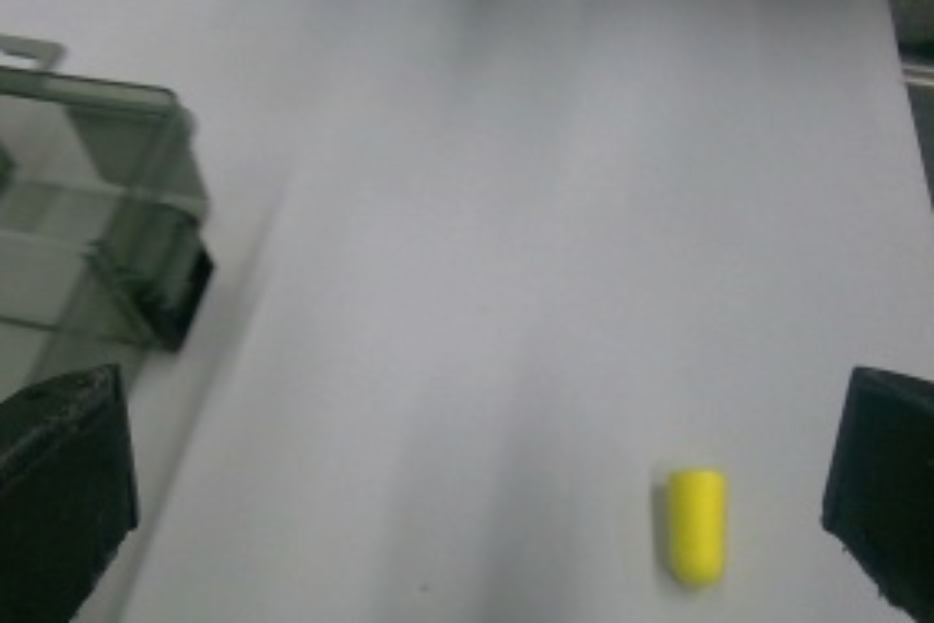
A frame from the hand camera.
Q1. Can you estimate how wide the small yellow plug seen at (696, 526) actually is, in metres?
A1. 0.013m

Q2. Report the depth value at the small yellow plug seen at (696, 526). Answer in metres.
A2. 0.157m

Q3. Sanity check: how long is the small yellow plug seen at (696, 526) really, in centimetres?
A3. 2.6cm

